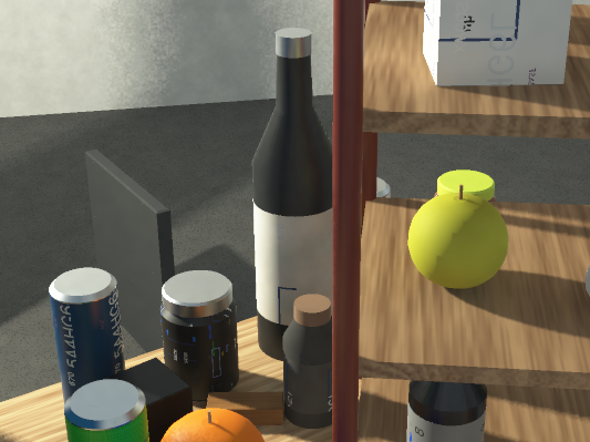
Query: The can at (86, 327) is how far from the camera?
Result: Around 81.1 centimeters.
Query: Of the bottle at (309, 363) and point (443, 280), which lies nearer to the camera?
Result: Point (443, 280).
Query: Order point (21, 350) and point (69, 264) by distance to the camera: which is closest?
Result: Point (21, 350).
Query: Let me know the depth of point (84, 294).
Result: Around 80.5 centimeters.
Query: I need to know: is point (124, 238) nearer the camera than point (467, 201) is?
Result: Nope.
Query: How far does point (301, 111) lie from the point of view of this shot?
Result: Around 86.7 centimeters.
